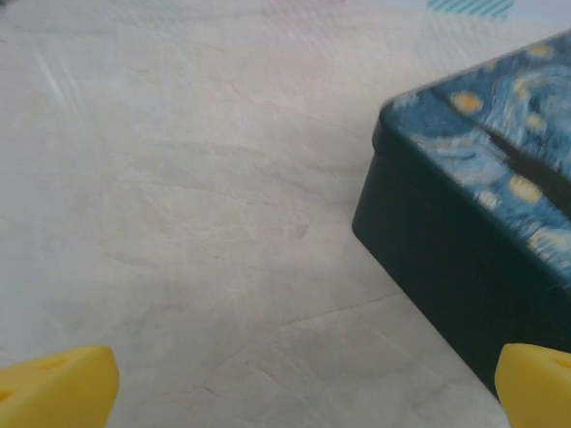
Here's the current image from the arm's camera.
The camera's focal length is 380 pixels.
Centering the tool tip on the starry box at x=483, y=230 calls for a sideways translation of 2.3 inches to the right.
